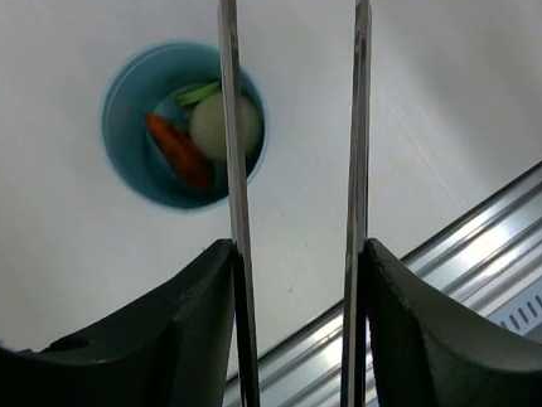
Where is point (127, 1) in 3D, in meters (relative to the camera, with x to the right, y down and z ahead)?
(-0.129, -0.183, 0.444)

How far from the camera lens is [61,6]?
442 millimetres

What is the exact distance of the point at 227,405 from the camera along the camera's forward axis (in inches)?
18.71

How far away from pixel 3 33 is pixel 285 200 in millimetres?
294

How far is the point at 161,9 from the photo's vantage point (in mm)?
446

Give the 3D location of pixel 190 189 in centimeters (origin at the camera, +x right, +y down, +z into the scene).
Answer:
(-6.6, -1.2, 41.0)

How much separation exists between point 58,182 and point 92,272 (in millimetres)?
88

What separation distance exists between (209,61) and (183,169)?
0.302ft

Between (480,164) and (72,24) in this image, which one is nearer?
(72,24)

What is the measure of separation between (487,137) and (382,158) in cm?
10.7

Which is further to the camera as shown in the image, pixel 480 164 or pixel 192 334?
pixel 480 164

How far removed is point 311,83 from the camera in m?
0.457

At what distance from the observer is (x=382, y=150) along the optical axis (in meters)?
0.466

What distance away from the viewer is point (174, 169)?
1.332 ft

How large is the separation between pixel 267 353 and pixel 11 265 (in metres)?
0.248

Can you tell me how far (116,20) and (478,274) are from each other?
41.8 cm

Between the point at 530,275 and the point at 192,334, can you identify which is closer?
the point at 192,334

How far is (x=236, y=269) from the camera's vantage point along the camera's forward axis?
14.6 cm

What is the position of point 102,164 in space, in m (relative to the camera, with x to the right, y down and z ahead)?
(-0.152, -0.036, 0.452)

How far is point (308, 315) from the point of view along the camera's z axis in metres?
0.473

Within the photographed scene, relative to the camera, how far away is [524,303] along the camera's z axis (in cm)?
48.2

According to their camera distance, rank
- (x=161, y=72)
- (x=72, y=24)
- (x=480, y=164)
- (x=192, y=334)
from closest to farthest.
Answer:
(x=192, y=334) → (x=161, y=72) → (x=72, y=24) → (x=480, y=164)

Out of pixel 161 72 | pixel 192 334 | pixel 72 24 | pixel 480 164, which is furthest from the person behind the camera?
pixel 480 164
